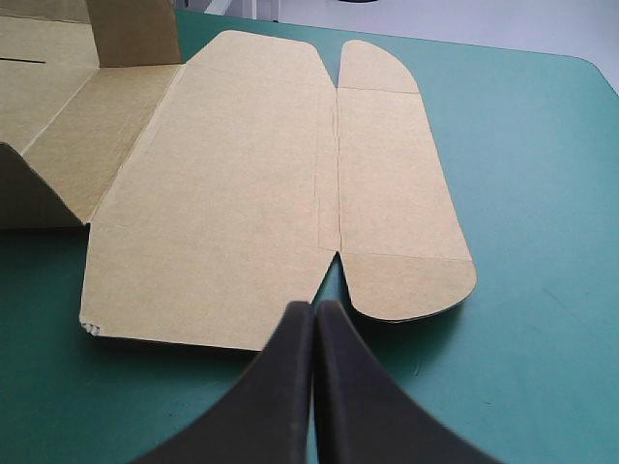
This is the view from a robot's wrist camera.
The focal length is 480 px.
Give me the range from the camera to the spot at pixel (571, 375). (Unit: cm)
Roughly 29.9cm

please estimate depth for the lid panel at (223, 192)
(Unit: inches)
Roughly 15.4in

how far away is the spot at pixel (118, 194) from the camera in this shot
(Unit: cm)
Roughly 37.7cm

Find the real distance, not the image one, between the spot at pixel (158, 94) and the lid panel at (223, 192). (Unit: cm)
Roughly 17.4cm

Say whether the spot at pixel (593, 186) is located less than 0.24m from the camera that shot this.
No

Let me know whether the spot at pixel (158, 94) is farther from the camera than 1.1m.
No

